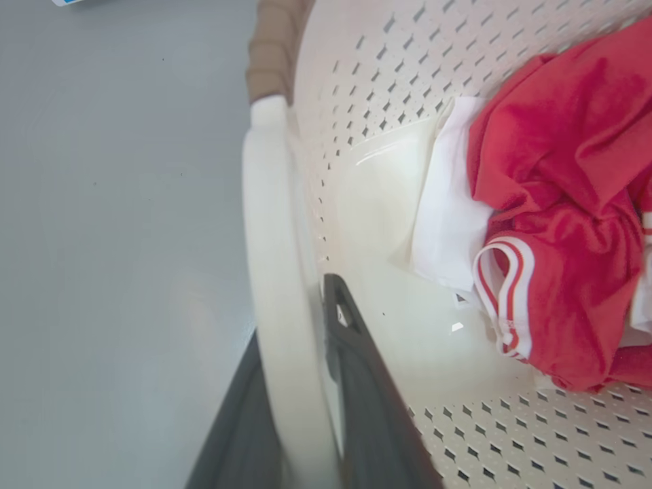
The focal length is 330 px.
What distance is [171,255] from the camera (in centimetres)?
36.6

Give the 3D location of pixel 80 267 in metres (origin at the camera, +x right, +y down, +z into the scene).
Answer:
(-0.272, 0.026, 0.354)

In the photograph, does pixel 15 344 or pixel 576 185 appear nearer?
pixel 576 185

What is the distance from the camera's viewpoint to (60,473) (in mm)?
318

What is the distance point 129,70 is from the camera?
379 millimetres

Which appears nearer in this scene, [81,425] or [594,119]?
[594,119]

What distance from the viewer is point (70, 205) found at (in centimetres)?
35.9

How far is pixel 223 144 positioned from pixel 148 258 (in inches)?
6.12

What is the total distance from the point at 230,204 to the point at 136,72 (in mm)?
188

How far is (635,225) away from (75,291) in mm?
477

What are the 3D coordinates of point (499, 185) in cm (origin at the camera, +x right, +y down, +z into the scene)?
(10.1, -3.4, 19.6)

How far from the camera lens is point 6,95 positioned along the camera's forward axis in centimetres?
35.7

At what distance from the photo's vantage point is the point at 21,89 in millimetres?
360

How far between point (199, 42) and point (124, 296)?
12.02 inches

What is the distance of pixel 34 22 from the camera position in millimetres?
368

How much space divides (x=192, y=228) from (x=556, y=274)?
33.7 cm

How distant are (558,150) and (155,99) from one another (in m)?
0.396

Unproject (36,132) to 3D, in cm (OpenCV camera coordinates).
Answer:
(-32.6, -12.7, 35.9)

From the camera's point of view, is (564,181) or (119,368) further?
(119,368)

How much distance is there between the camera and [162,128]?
0.380 metres

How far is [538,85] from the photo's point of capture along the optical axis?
18.3 centimetres
